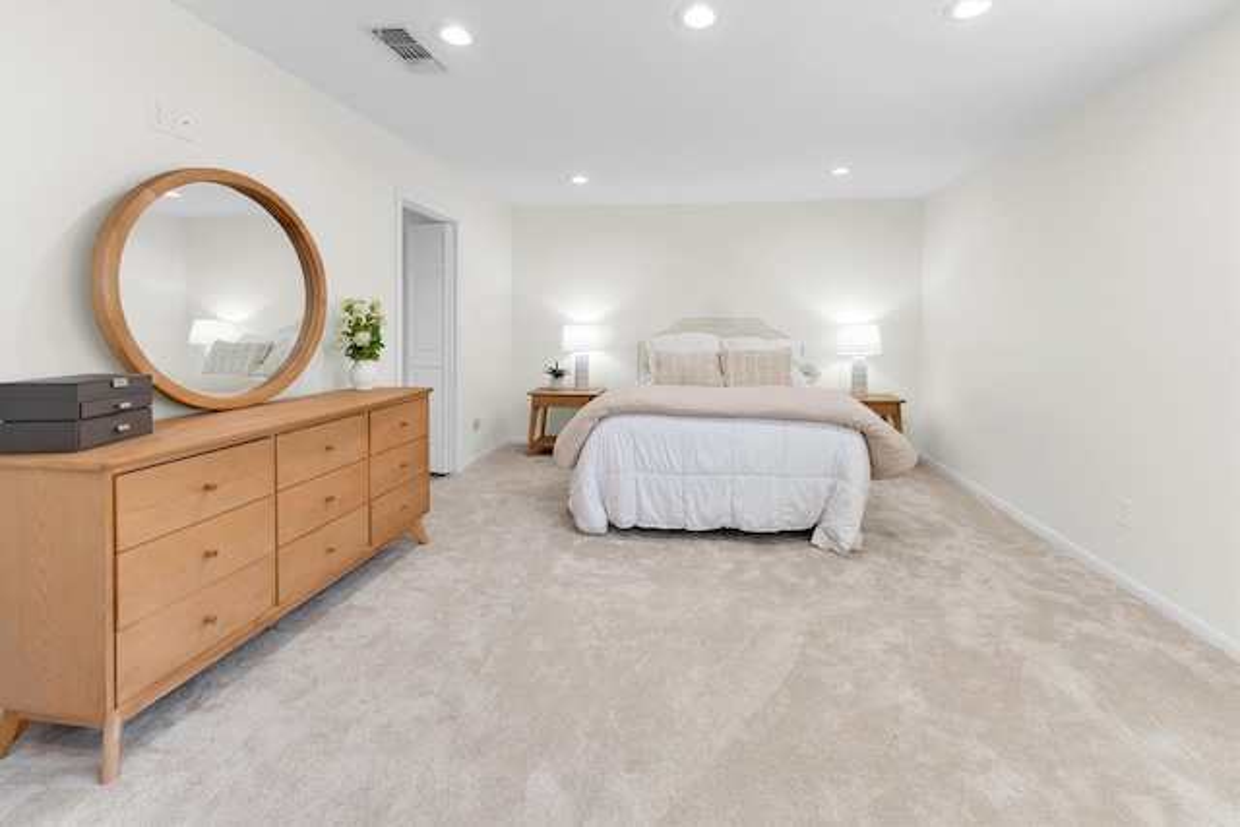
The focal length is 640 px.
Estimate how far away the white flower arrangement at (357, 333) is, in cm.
322.7
